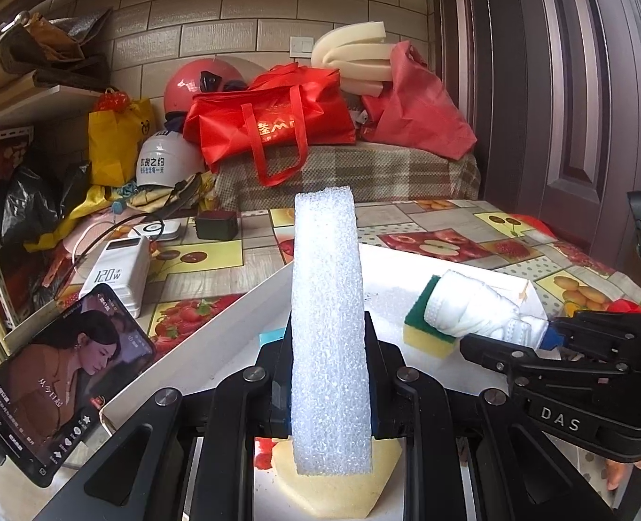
Where in the image can you see the rolled white cloth? (Use n/a if it's out of view.)

(478, 311)

At which pixel can you see the white tray, and how far away, in cm? (Use n/a if it's out of view.)

(219, 334), 20.5 cm

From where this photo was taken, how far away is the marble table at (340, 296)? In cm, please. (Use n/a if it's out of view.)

n/a

Where in the image can you see a white power bank? (Use n/a if it's out of view.)

(116, 273)

Looking at this photo, what's the depth of the pale yellow sponge at (332, 489)? In cm, please. (Use n/a if it's out of view.)

10.5 cm

